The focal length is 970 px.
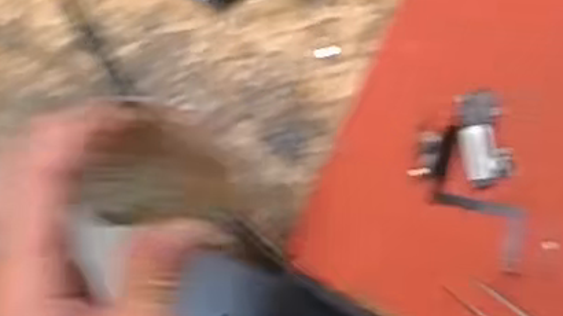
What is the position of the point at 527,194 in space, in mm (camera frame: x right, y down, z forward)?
(99, 15, 386)

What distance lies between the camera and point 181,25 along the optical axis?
0.42 meters

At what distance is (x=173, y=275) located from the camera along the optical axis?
31.1 cm

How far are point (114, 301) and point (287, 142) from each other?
122mm

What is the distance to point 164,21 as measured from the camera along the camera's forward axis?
0.42m

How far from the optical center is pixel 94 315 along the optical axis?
30.8 centimetres

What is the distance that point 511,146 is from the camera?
39.0 cm

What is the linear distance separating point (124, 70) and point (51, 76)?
0.103ft

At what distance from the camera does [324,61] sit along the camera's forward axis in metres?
0.41

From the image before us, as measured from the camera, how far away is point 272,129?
407 millimetres

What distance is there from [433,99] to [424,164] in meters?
0.03

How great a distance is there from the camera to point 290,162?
404mm

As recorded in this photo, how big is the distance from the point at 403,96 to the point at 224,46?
0.08 metres

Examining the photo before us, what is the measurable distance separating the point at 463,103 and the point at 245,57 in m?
0.09

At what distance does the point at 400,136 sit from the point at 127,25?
126mm

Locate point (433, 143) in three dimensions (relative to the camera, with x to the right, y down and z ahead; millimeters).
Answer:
(61, -6, 386)

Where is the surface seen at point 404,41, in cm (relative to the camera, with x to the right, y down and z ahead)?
(5.1, -4.8, 39.8)

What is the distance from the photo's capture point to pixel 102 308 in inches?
12.16
